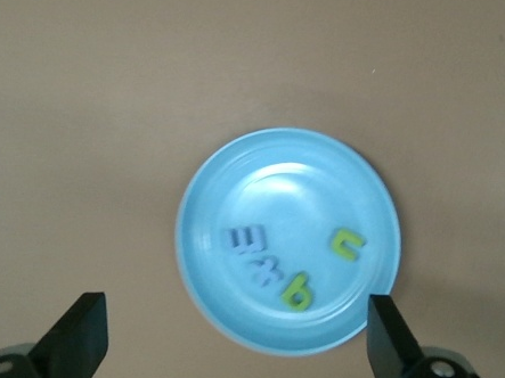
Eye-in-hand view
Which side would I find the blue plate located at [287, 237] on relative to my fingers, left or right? Right.
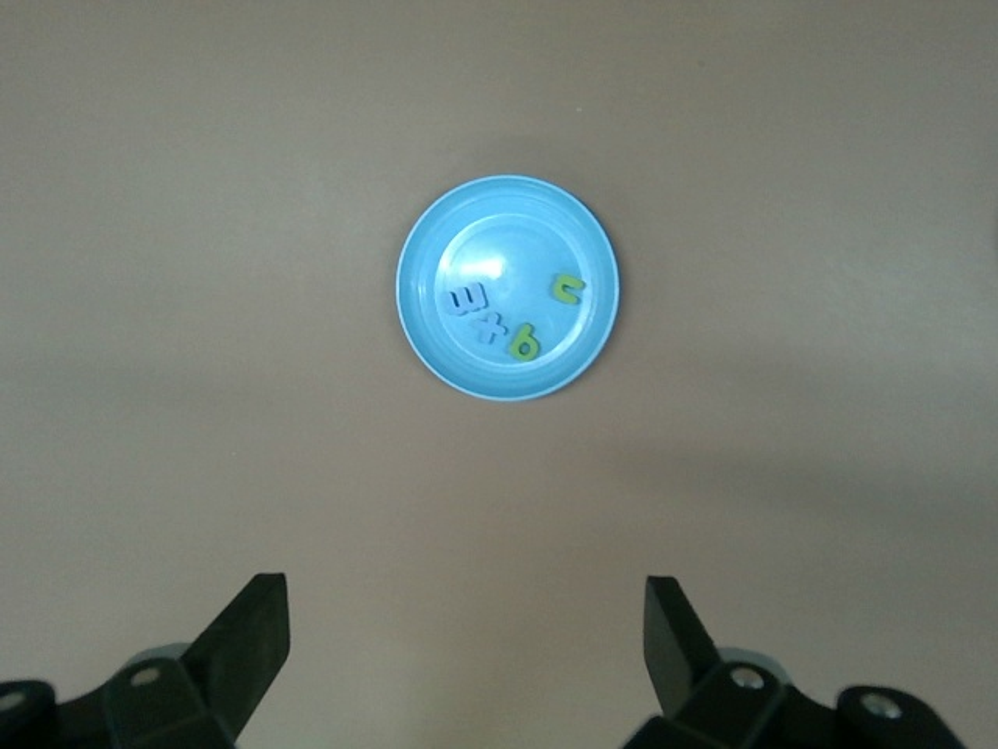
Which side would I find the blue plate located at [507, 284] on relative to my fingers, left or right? Right.
